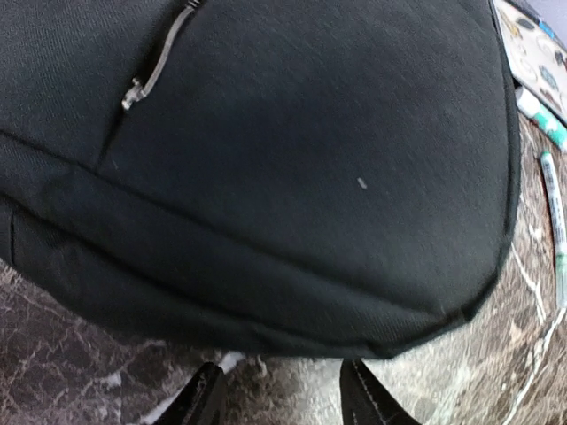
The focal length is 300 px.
If I'm looking through this camera, how far away is the spot at (521, 252), in centimetres? 16.4
How far into the scene is the spot at (113, 177), counting from the camera, in centimetres? 6.3
Check whether the distance from the camera to the spot at (92, 132) exceeds 11 cm. (Y/N) N
Straight-line distance, the spot at (340, 347) to the spot at (113, 177), in centimetres? 6.6
What depth would a depth sensor at the camera report for the spot at (171, 64), in centimetres? 6.6
From this vantage point, how far off is the spot at (384, 315), in centimetres? 6.6
Estimate the distance from the camera to the spot at (208, 235). Answer in centimetres. 6.7
